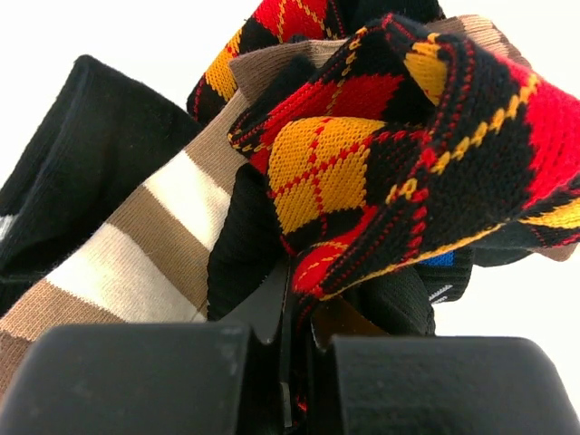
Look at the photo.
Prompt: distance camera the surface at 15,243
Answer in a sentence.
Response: The camera is 10.1 cm from the surface at 15,243.

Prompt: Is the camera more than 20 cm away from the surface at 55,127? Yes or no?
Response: No

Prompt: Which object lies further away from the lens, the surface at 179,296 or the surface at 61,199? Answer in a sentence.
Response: The surface at 179,296 is further.

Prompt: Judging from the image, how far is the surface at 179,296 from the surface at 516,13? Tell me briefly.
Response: Straight line: 20.4 cm.

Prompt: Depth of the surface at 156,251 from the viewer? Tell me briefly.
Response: 12.4 cm from the camera.

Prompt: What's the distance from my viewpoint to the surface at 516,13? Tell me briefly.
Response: Estimated at 17.2 cm.

